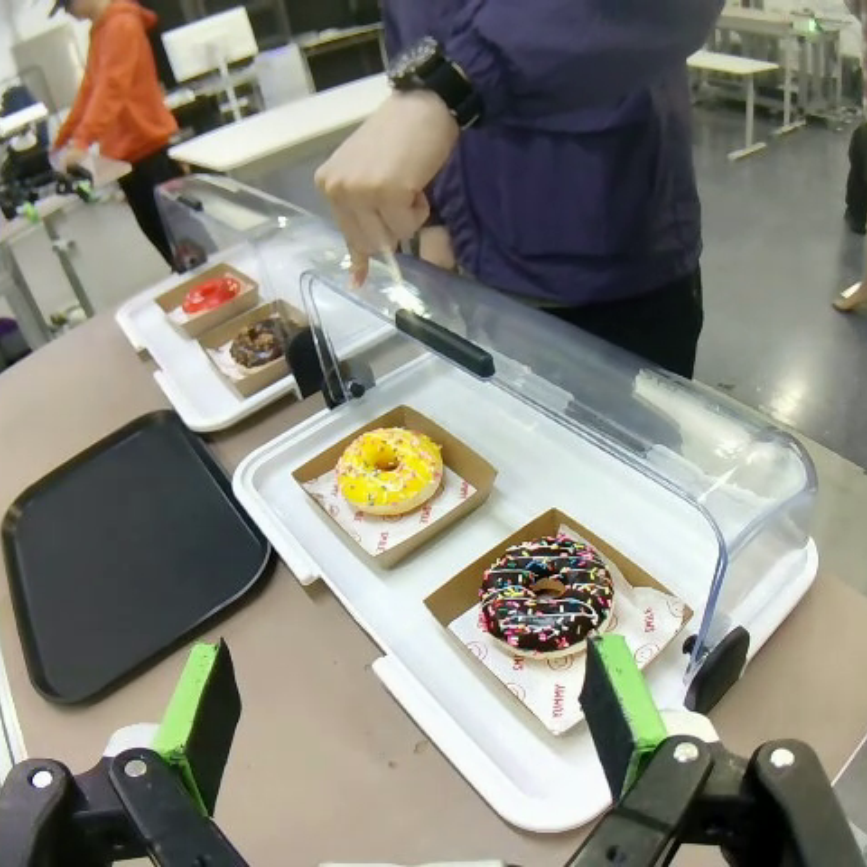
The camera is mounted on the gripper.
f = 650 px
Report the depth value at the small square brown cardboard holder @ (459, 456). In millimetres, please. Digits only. 572
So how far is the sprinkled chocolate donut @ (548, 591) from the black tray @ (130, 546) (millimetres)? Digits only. 412
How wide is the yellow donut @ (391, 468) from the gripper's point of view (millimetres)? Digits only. 91
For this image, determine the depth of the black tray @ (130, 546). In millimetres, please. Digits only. 588
